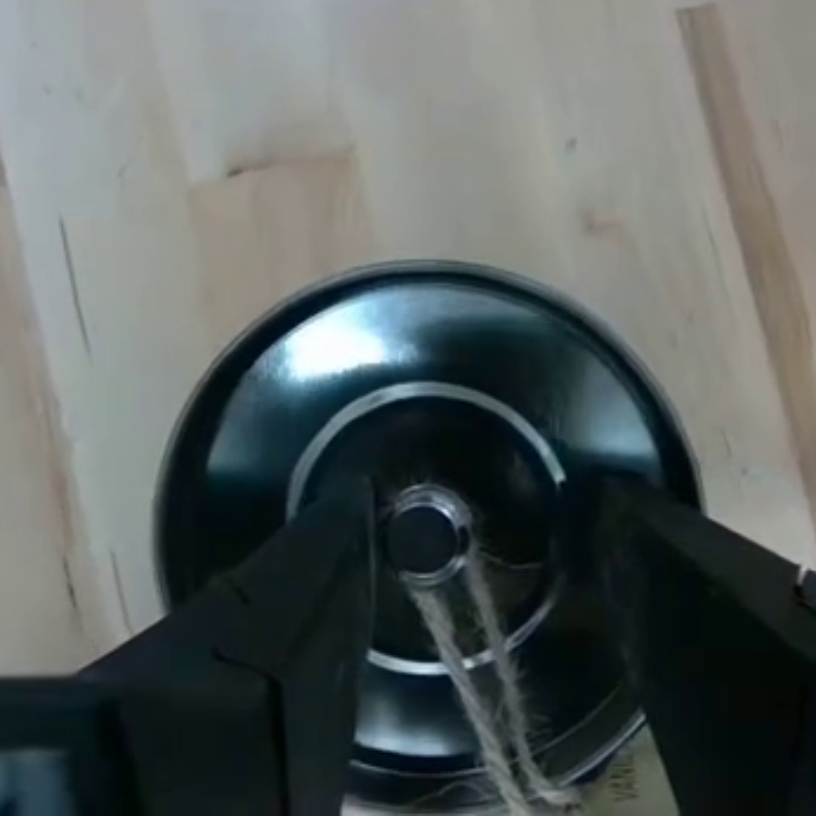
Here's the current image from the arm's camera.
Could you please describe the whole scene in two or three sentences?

A shiny, dark, round lid-like object with a small knob at its centre is seen from above on a pale wooden surface. Rough twine runs from the knob towards the bottom edge, where part of a pale label with printed letters is visible. Two black gripper jaws reach in from the lower left and lower right.

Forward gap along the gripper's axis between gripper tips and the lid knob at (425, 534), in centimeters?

roughly 0.6cm

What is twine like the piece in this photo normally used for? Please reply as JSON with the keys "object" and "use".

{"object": "twine", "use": "tying or fastening things together"}

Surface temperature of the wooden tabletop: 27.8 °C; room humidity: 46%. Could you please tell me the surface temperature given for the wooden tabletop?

27.8 °C

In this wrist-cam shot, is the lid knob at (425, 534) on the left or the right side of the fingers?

left

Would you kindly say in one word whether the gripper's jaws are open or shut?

Open

